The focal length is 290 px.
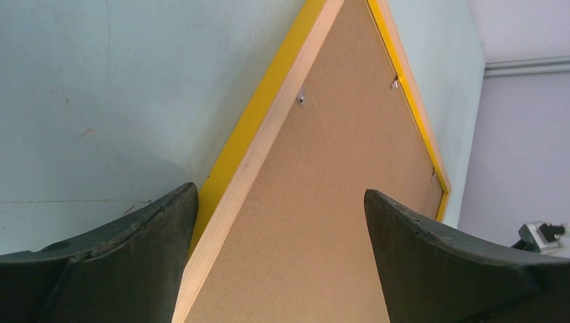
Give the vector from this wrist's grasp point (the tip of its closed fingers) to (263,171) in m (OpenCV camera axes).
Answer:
(-0.013, -0.012, 0.031)

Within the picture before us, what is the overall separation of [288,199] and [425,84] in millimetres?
302

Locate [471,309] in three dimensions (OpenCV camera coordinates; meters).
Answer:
(0.043, 0.034, 0.066)

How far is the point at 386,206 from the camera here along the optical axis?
0.12 m

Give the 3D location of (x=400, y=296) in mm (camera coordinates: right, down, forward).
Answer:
(41, 48, 103)

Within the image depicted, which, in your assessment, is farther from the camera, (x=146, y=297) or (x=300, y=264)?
(x=300, y=264)

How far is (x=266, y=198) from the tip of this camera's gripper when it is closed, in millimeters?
37

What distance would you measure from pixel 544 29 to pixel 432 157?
366mm

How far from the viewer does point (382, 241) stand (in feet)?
0.40

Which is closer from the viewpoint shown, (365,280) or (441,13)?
(365,280)

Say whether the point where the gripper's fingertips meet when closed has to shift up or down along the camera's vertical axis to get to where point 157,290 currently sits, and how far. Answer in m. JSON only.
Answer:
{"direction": "down", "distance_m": 0.028}

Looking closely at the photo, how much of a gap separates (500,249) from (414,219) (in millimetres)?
28

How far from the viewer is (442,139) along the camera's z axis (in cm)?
48.9

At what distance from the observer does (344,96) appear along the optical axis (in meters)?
0.24

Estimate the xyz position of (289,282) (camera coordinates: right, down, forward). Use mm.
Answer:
(2, 88, 213)

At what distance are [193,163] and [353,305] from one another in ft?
0.80

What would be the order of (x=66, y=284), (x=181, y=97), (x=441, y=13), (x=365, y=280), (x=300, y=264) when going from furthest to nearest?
1. (x=441, y=13)
2. (x=365, y=280)
3. (x=300, y=264)
4. (x=181, y=97)
5. (x=66, y=284)

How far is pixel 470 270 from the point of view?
0.216ft

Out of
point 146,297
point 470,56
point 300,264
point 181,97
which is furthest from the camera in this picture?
point 470,56

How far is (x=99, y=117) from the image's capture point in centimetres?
11.6

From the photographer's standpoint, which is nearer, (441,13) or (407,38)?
(407,38)

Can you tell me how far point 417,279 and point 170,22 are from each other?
145 mm

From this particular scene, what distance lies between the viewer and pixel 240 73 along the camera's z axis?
0.16 m

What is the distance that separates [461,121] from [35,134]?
0.65 m

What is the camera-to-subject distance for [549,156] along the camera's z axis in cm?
62.5

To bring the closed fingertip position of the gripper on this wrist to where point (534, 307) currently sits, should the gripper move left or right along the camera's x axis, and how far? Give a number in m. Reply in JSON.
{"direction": "right", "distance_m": 0.048}

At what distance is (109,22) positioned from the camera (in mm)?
114
